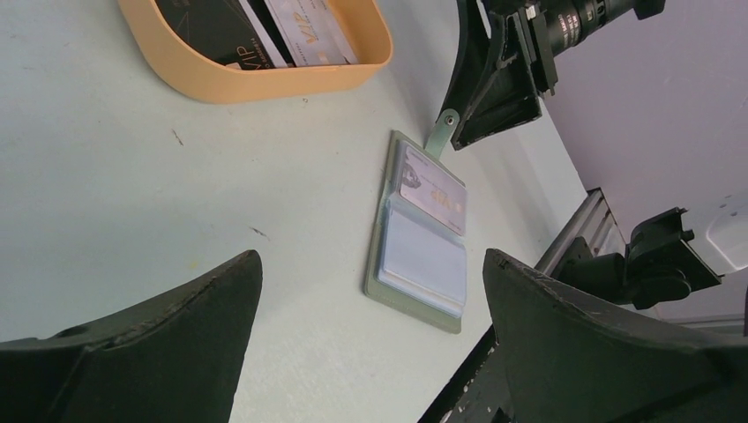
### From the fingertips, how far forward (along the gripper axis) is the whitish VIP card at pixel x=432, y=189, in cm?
15.4 cm

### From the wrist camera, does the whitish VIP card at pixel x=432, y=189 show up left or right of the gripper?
right

